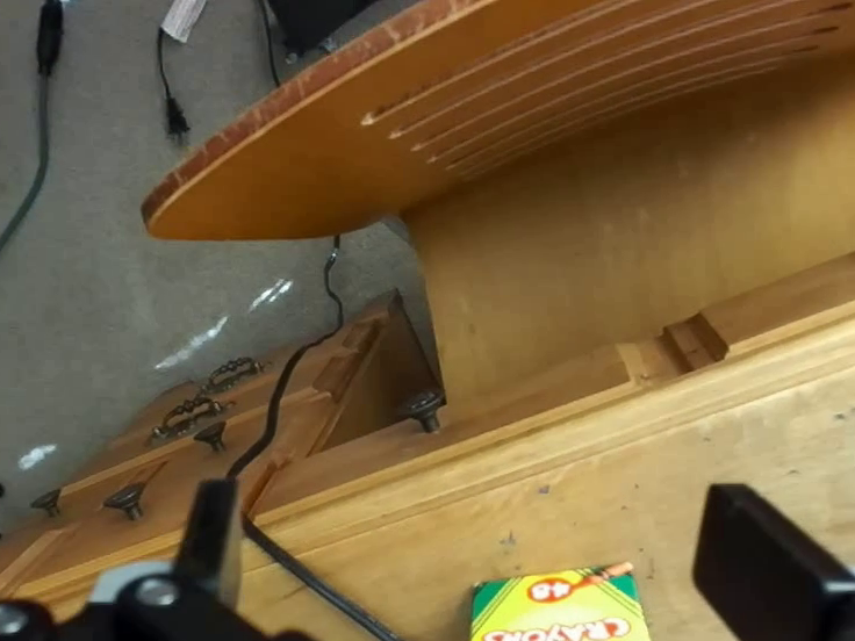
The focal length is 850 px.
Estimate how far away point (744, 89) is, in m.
0.610
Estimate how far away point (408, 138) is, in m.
0.409
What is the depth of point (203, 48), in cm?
109.9
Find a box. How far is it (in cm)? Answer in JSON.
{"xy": [559, 631], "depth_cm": 36.4}
